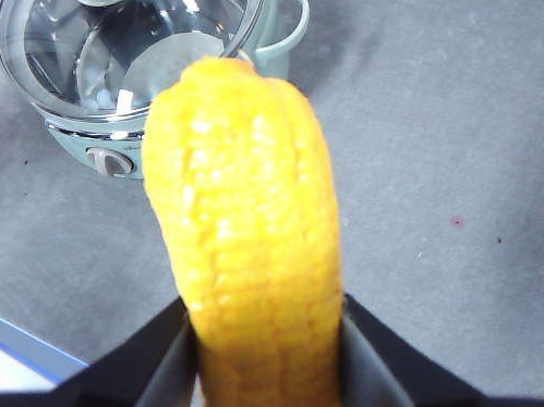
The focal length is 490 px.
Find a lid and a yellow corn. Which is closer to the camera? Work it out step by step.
Lid: at (92, 51), depth: about 50.9 cm
Yellow corn: at (239, 175), depth: about 9.7 cm
Compare the depths: 9.7 < 50.9
Closer to the camera: yellow corn
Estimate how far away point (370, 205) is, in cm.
46.2
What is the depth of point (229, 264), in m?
0.099
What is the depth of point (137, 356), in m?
0.091
